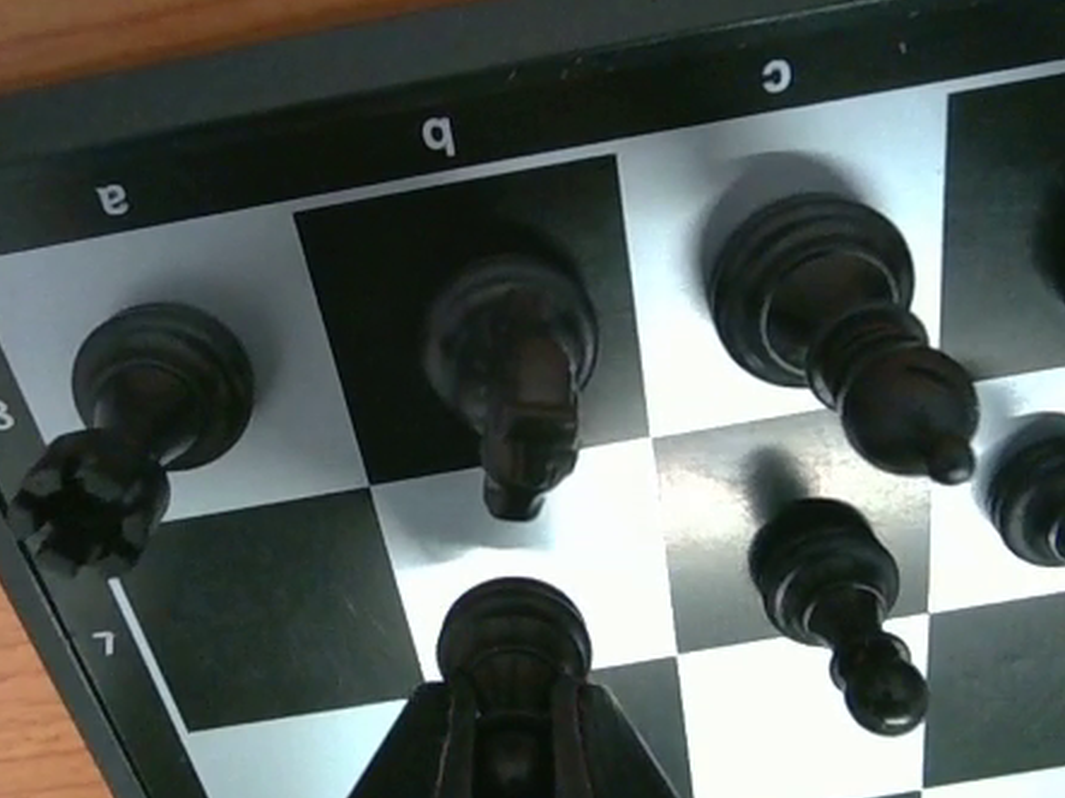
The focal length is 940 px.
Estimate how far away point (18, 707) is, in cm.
13.8
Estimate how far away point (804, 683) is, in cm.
12.0
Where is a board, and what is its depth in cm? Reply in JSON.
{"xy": [941, 73], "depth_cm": 8.7}
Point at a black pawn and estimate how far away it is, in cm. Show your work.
Position in the image: (823, 575)
Opposite edges: (778, 517), (925, 713)
Apparent span = √((925 − 778)² + (713 − 517)²) = 245 px
Real span ≈ 2.6 cm
Depth = focal length × real span / apparent span = 940 × 2.6 / 245 = 10.0 cm
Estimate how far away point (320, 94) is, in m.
0.085
